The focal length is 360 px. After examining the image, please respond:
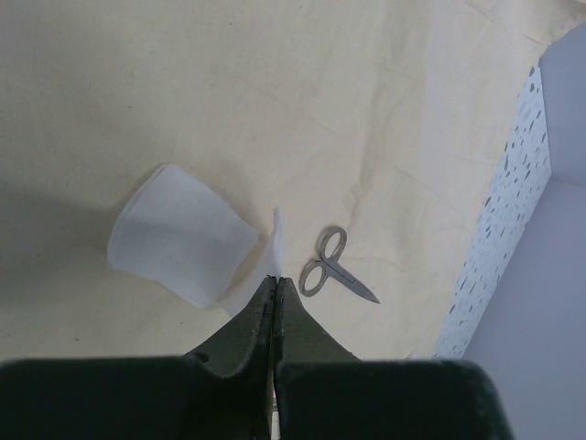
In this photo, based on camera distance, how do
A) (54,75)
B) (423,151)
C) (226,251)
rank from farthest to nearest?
(423,151)
(226,251)
(54,75)

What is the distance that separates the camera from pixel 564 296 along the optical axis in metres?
0.749

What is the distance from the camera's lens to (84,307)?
0.474 ft

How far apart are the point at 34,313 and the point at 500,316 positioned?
89.2cm

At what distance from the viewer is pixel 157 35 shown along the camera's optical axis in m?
0.127

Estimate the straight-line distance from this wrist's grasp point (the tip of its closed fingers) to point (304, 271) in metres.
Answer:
0.094

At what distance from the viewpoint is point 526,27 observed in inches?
14.02

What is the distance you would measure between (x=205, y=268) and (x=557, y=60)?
0.500 meters

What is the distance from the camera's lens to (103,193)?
0.133m

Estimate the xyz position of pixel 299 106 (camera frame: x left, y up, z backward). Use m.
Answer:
(0.000, 0.061, -0.186)

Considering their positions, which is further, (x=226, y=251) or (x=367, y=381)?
(x=226, y=251)

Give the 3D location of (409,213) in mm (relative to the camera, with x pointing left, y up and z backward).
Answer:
(-100, 9, -322)

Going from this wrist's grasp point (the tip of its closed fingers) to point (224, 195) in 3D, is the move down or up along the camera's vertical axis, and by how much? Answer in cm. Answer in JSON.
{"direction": "up", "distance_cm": 3.8}

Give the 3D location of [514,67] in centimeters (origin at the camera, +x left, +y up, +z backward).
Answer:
(-22.8, 16.5, -37.3)

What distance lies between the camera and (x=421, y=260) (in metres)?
0.385

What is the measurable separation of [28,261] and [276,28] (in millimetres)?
137

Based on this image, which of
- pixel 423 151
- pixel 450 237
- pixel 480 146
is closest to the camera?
pixel 423 151

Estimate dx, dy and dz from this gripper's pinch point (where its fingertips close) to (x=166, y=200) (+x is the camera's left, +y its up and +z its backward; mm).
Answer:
(48, 34, -2)

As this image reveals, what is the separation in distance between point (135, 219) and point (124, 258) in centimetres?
1.8

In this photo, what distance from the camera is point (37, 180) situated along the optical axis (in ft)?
0.384

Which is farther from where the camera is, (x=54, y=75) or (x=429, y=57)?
(x=429, y=57)

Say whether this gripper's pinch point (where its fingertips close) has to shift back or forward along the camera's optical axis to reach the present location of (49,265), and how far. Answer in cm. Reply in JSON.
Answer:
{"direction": "back", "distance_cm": 1.9}

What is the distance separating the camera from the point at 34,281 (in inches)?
5.03

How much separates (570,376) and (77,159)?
927 millimetres

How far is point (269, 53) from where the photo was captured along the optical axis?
16.2 centimetres

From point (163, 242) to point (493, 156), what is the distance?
0.415 metres

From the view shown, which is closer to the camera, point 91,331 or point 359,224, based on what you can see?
point 91,331
